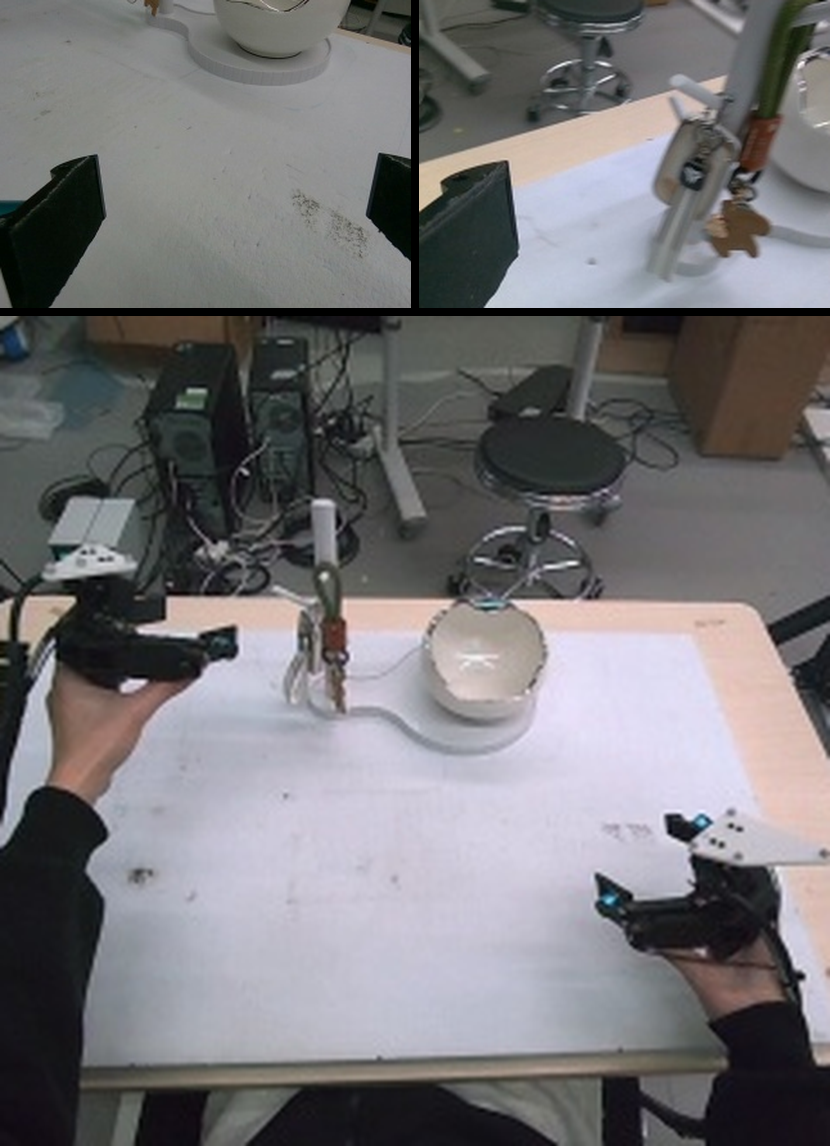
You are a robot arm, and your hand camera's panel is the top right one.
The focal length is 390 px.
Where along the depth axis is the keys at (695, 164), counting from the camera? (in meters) Approximately 0.22 m.
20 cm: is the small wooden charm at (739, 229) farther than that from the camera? Yes.
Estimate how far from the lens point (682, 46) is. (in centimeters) Approximately 188 cm.
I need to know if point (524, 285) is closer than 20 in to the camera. Yes.
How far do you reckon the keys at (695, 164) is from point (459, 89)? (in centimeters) Approximately 142 cm.
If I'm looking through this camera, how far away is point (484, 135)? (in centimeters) Approximately 130 cm.
